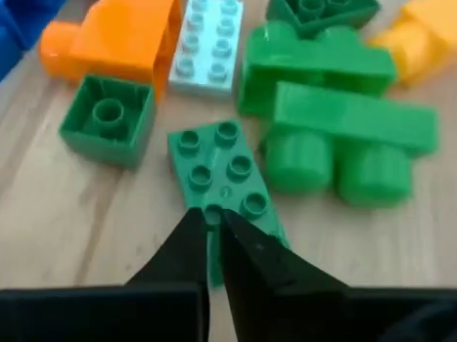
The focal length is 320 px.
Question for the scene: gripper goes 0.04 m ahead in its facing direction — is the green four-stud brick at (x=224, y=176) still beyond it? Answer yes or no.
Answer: no
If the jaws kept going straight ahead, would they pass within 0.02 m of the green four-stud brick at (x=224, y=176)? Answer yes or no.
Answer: yes
